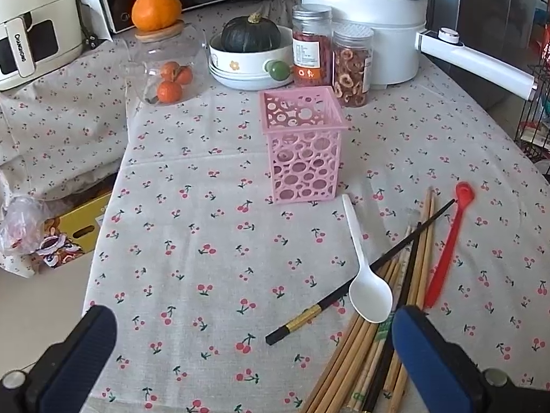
Mirror the photo across its vertical centre line. From the red spoon at (465, 194), which way is the white plastic spoon at (369, 295) now, right or left?
Answer:
right
Which direction of camera yaw, left or right, would take the white plastic spoon at (369, 295) farther from the middle of the image?
Answer:
left
If the red spoon at (465, 194) were pushed toward the left edge of the photo, would it get horizontally farther from the dark squash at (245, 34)?
Answer:
no
